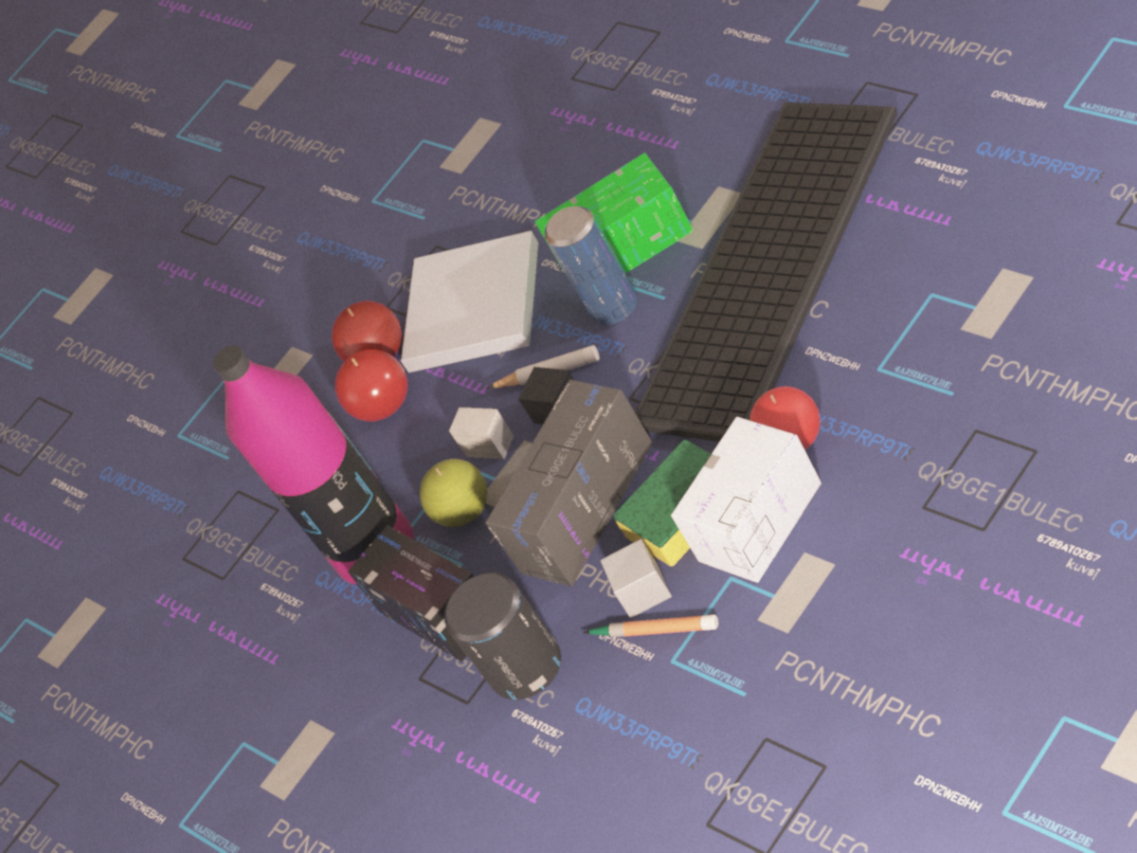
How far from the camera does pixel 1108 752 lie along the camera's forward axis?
192.0 cm

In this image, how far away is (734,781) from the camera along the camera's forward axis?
2040 millimetres

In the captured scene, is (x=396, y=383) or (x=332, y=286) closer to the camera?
(x=396, y=383)

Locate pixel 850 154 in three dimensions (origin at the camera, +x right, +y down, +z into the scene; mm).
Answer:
(291, -281, 2429)

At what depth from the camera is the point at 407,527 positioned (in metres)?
2.35

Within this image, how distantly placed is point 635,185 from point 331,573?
20.09 inches

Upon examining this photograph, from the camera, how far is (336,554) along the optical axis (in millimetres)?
2309

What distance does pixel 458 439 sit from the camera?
2.37 metres

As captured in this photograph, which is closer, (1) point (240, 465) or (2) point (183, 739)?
(2) point (183, 739)

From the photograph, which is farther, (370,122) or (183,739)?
(370,122)

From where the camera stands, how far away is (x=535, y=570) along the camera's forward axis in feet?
7.38

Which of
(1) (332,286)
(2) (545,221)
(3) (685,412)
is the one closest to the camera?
(3) (685,412)

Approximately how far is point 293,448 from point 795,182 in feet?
2.01

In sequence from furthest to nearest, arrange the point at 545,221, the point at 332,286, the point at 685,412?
the point at 332,286 → the point at 545,221 → the point at 685,412

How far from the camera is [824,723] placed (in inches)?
80.34

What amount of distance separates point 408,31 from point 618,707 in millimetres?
1069

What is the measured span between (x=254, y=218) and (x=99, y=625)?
0.56 metres

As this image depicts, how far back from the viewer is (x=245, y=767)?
226.0 cm

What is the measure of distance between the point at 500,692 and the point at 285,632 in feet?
0.92

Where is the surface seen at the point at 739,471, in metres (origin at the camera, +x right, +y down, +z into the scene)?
(0.156, 0.041, 2.146)

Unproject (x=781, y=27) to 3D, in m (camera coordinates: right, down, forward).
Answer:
(0.237, -0.443, 2.615)

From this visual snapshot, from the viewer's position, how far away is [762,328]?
2327 millimetres
